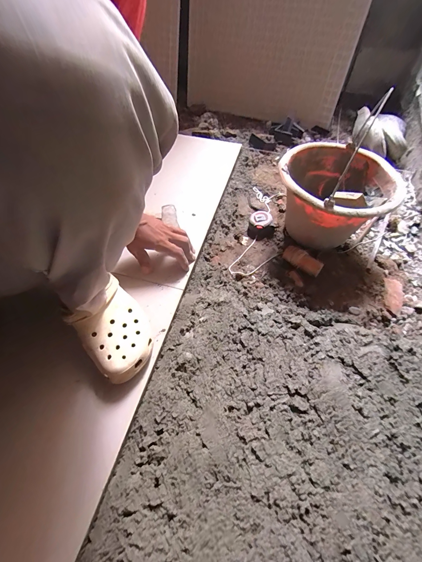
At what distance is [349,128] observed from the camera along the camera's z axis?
980mm

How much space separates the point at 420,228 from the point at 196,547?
80.5 centimetres

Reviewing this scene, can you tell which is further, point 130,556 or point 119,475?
point 119,475

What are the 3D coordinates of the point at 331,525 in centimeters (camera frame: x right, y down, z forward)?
(15.1, 30.7, 32.7)

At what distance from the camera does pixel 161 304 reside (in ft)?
1.652

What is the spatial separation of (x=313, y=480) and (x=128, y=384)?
0.985 feet

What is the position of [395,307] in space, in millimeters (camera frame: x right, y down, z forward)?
(384, 55, 544)

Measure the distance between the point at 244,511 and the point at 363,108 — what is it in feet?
3.803

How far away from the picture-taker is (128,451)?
38.8 cm

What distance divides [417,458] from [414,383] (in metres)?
0.108

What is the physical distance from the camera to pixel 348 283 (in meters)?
0.573

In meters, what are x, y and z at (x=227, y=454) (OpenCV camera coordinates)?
(0.023, 0.247, 0.371)

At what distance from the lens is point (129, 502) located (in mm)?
338

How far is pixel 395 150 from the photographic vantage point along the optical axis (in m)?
0.800

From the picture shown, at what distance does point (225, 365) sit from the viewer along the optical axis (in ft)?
1.473

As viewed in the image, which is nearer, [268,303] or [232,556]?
[232,556]

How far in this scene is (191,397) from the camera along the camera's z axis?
0.419 m

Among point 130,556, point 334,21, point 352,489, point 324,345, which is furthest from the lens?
point 334,21

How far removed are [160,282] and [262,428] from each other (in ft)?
1.031

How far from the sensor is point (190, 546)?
1.056 feet

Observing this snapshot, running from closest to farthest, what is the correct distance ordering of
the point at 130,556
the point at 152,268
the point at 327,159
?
the point at 130,556, the point at 152,268, the point at 327,159

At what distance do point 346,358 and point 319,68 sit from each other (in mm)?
986

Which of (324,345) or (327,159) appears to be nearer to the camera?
(324,345)
